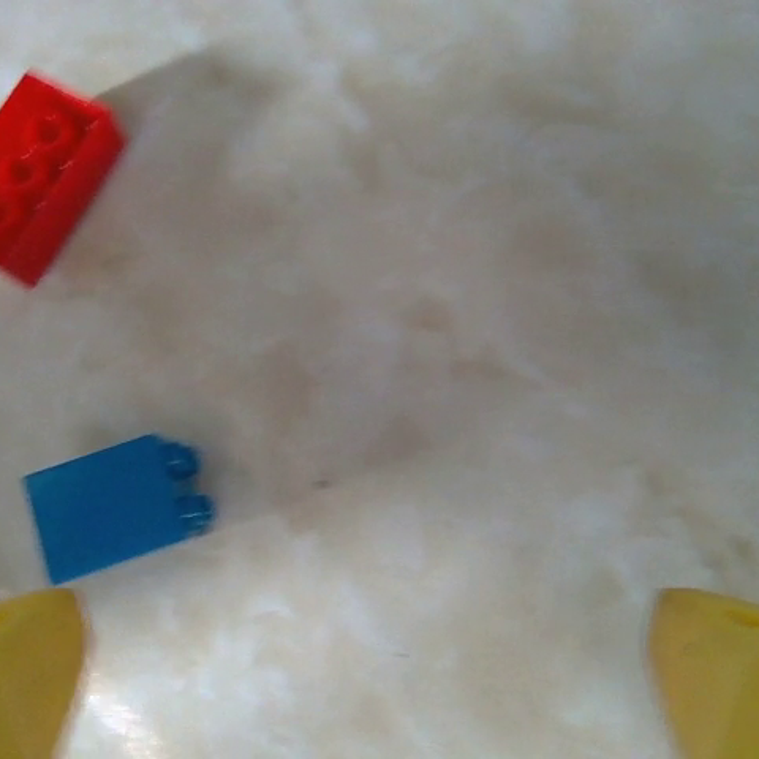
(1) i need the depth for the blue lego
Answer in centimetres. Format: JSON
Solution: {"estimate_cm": 17.2}
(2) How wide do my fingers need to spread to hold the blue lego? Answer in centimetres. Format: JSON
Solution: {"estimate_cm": 3.0}
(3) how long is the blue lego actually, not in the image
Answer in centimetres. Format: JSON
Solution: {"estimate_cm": 4.8}
